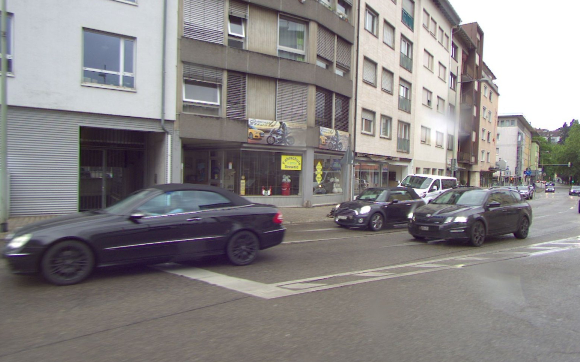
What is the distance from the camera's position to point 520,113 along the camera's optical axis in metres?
81.4

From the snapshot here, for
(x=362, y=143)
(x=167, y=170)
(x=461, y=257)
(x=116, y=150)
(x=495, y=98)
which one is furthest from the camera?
(x=495, y=98)

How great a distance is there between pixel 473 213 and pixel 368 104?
14320 millimetres

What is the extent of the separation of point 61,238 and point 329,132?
15.0 m

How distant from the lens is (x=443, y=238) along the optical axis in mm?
10033

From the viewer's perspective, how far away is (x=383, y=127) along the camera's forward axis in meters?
25.7

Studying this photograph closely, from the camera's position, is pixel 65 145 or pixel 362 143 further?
pixel 362 143

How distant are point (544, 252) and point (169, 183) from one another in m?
11.9

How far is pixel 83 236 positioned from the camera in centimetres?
517

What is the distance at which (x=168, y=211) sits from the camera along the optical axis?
5.90 metres

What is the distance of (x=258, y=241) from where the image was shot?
22.4ft

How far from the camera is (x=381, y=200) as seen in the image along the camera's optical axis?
12.5 meters

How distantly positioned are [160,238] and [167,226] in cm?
23

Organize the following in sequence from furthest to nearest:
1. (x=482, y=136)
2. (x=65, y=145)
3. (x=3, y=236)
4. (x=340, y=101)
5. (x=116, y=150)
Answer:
(x=482, y=136) → (x=340, y=101) → (x=116, y=150) → (x=65, y=145) → (x=3, y=236)

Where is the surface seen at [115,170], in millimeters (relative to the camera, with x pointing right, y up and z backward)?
(-7769, 460, -16182)

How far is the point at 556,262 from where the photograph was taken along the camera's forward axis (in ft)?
23.7

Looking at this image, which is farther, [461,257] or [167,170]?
[167,170]

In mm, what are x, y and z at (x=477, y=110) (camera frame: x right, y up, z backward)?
(24191, 8846, -48713)

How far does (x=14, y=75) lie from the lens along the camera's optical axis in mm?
11305

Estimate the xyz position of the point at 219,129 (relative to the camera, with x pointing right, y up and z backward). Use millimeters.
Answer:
(-2895, 2045, -15065)

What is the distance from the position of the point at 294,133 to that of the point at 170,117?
221 inches

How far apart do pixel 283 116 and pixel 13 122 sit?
33.3ft
